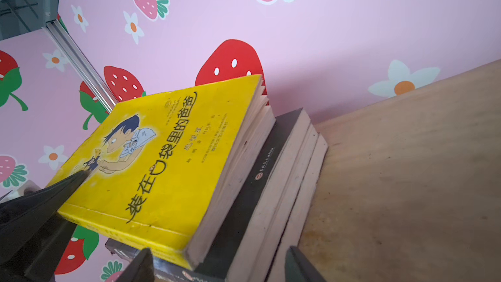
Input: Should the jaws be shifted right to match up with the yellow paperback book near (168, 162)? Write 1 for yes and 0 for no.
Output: 0
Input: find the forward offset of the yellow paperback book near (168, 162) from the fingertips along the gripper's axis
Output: 2.6 inches
